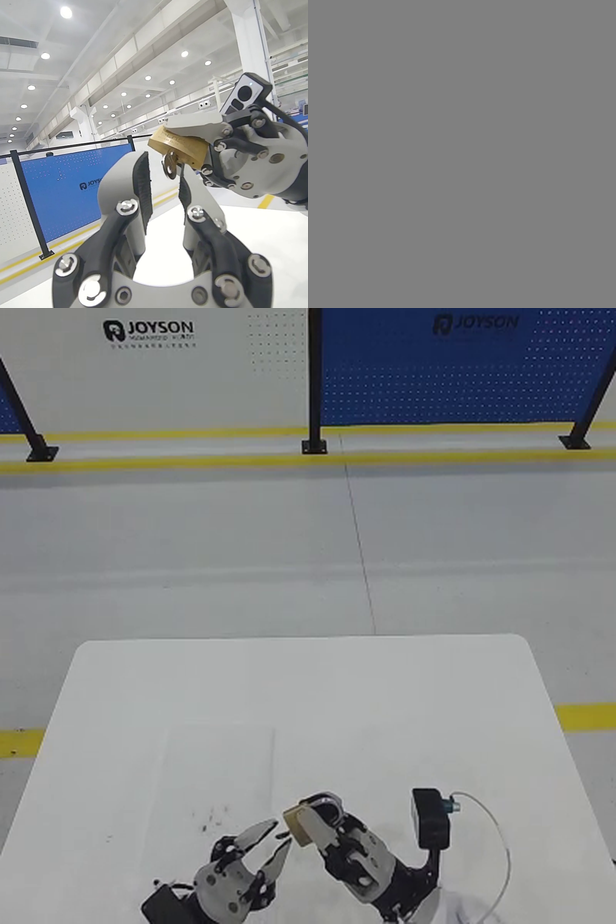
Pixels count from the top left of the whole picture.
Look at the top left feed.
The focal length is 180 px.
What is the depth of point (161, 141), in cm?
13.8
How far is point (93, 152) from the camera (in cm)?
235.4
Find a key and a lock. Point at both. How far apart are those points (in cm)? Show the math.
Key: pixel (169, 164), depth ≈ 13.7 cm
Lock: pixel (181, 145), depth ≈ 13.9 cm
Offset in the image plane ≈ 1.8 cm
Depth offset = 13.9 - 13.7 = 0.2 cm
Straight-line distance = √(offset in the image plane² + depth offset²) = √(1.8² + 0.2²) = 1.8 cm
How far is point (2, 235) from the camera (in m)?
1.62
